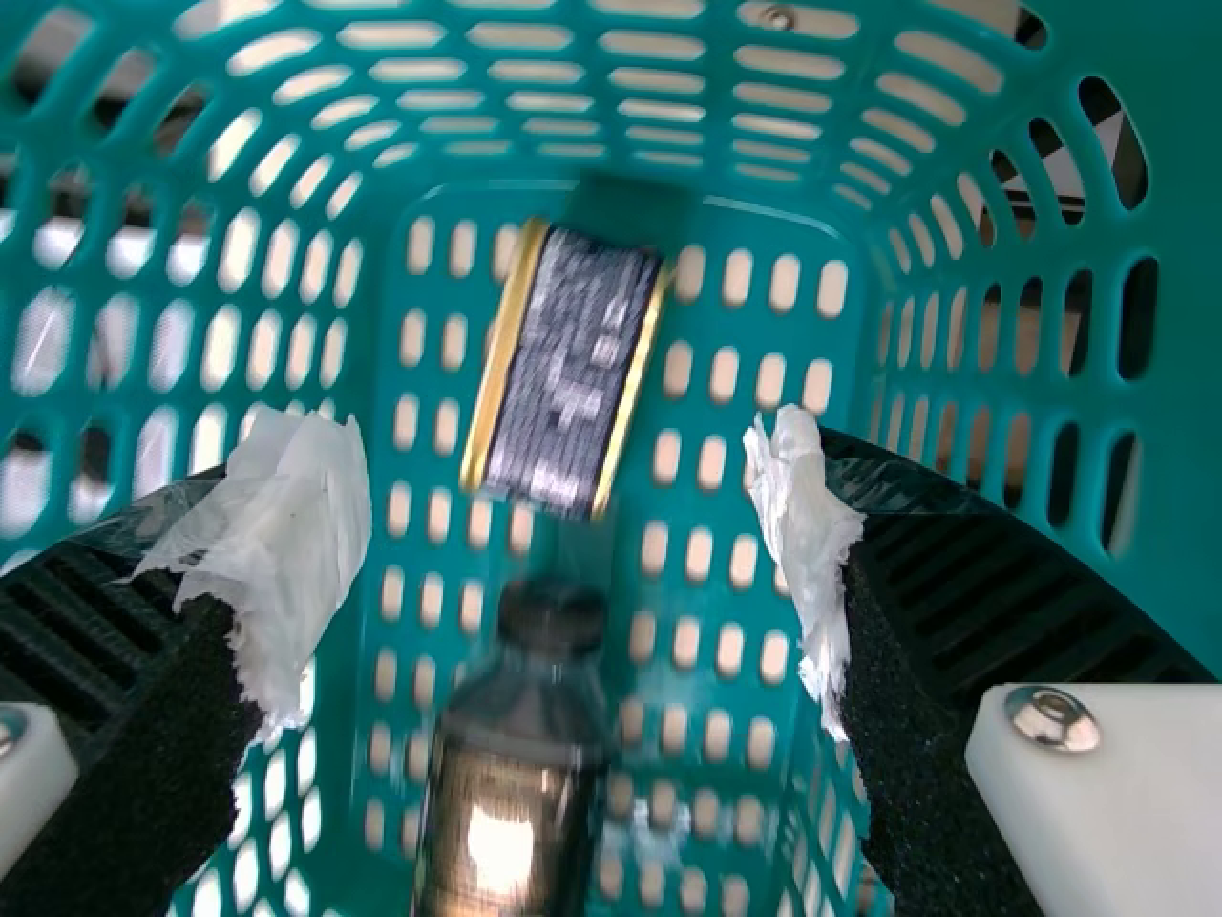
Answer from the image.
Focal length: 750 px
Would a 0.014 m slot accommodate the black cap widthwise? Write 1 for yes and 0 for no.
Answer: 0
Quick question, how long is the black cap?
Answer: 0.038 m
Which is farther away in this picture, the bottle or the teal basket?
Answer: the bottle
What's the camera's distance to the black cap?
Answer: 0.260 m
